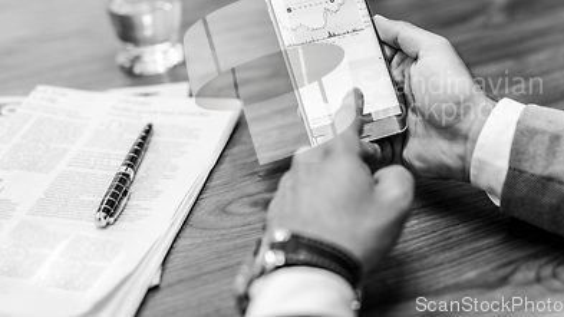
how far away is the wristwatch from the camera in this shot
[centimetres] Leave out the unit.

56.6

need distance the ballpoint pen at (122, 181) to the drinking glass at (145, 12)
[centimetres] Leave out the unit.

21.3

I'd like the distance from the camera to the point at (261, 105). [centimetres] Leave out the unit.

77.2

